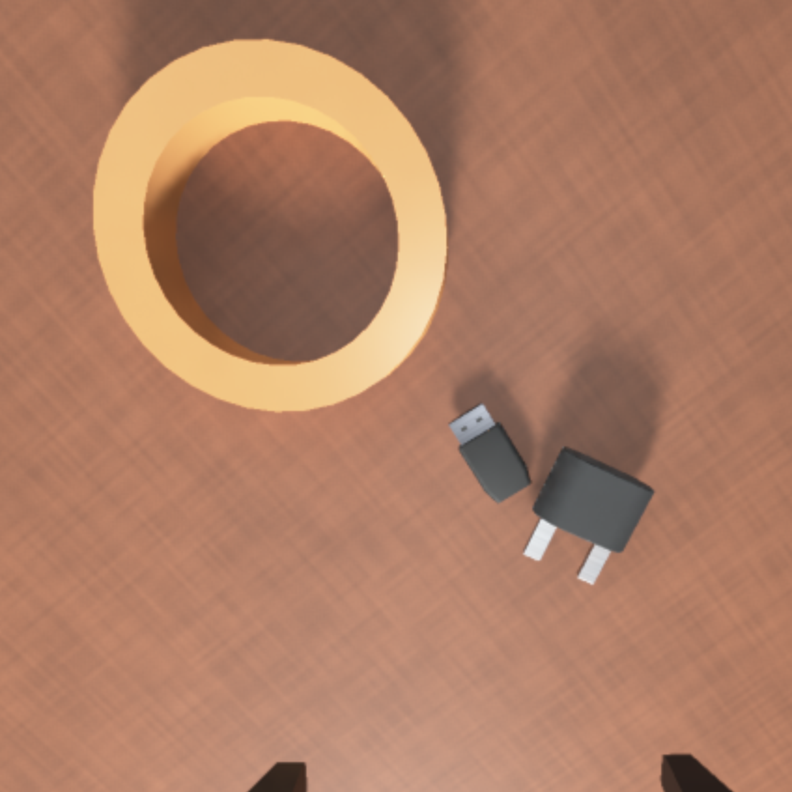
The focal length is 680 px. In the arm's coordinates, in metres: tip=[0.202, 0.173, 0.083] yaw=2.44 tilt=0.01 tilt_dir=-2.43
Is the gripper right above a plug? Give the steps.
Plug: at (490, 454)
Going straight down, the gripper lands at: (473, 512)
Error right in the image ~ 0.006 m
Error up in the image ~ 0.022 m
Image right, in the arm's axes = (cos(yaw), sin(yaw)) = (cos(2.44), sin(2.44)) = (-0.764, 0.645)
Image up, in the arm's axes = (-sin(yaw), cos(yaw)) = (-0.645, -0.764)
Move = error right * image right + error up * image up = 0.006 * (-0.764, 0.645) + 0.022 * (-0.645, -0.764) = (-0.019, -0.013) m
Target = tip + move = (0.202, 0.173) + (-0.019, -0.013) = (0.183, 0.160) m
Distance to move = sqrt((-0.019)**2 + (-0.013)**2) = 0.023 m
Lined up (within 0.02 m)? 0.023 >= 0.02, so no
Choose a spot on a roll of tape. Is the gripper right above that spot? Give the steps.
Roll of tape: at (161, 174)
Going straight down, the gripper lands at: (473, 512)
Error right in the image ~ -0.094 m
Error up in the image ~ 0.111 m
Image right, in the arm's axes = (cos(yaw), sin(yaw)) = (cos(2.44), sin(2.44)) = (-0.764, 0.645)
Image up, in the arm's axes = (-sin(yaw), cos(yaw)) = (-0.645, -0.764)
Move = error right * image right + error up * image up = -0.094 * (-0.764, 0.645) + 0.111 * (-0.645, -0.764) = (0.000, -0.145) m
Target = tip + move = (0.202, 0.173) + (0.000, -0.145) = (0.202, 0.028) m
Distance to move = sqrt(0.000**2 + (-0.145)**2) = 0.145 m
Lined up (within 0.02 m)? 0.145 >= 0.02, so no
